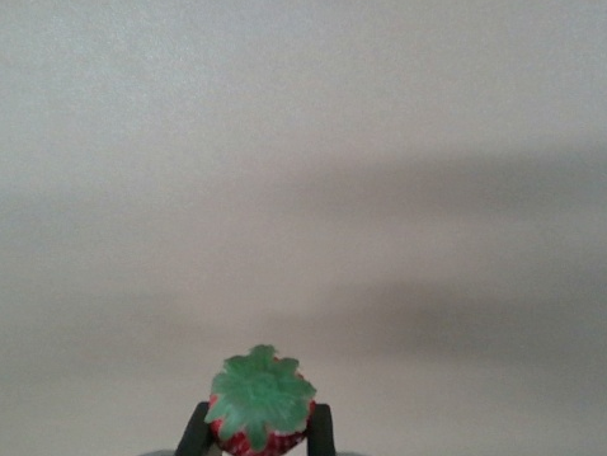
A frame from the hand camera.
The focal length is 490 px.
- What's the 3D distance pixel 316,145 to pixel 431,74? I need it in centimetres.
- about 6.6 cm
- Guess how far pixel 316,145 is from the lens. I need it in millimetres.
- about 260 mm
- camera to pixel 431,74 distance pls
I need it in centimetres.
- about 24.7 cm
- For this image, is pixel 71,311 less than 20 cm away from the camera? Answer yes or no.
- no
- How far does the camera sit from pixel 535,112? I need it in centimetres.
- about 24.7 cm
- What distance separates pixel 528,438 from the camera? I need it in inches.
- about 11.5 in
